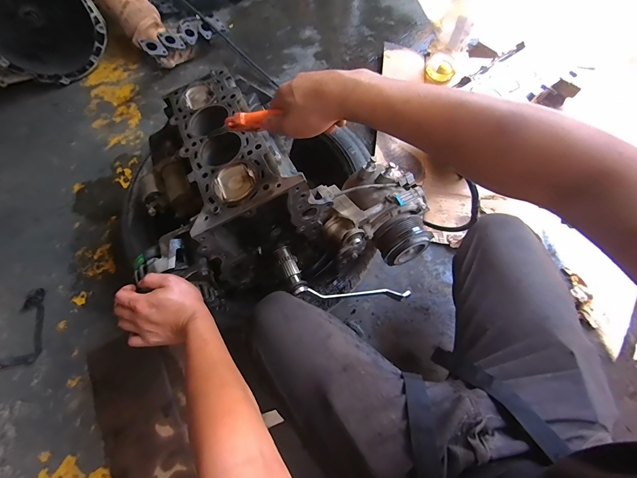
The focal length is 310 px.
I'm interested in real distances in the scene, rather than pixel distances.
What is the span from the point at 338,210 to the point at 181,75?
2.878 ft

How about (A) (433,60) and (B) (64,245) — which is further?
(A) (433,60)

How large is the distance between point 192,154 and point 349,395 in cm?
46.1

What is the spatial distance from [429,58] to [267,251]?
0.999 metres

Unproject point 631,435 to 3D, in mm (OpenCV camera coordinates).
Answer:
(717, 451, 713)

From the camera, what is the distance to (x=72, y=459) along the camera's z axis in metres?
0.679

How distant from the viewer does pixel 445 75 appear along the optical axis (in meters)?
1.106

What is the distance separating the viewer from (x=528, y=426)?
0.393 metres

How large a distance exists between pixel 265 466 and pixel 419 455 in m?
0.238

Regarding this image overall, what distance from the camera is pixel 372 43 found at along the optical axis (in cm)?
117.7

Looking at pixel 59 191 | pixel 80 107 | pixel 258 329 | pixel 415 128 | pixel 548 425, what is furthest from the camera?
pixel 80 107

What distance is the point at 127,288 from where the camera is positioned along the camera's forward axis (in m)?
0.477

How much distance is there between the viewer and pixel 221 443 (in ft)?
0.890

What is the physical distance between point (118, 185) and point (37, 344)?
464 mm

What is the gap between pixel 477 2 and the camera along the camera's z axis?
155.9cm

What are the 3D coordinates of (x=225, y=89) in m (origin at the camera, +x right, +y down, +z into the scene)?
(-0.180, -0.289, 0.600)

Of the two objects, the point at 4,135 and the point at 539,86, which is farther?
the point at 4,135

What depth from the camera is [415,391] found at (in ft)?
1.535

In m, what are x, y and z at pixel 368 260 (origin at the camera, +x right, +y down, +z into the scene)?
(0.113, 0.049, 0.707)

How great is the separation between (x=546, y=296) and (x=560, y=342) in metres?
0.084

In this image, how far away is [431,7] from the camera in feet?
4.412

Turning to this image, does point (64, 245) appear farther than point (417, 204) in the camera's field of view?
Yes

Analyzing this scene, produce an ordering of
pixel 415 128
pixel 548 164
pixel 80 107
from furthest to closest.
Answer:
pixel 80 107 → pixel 415 128 → pixel 548 164
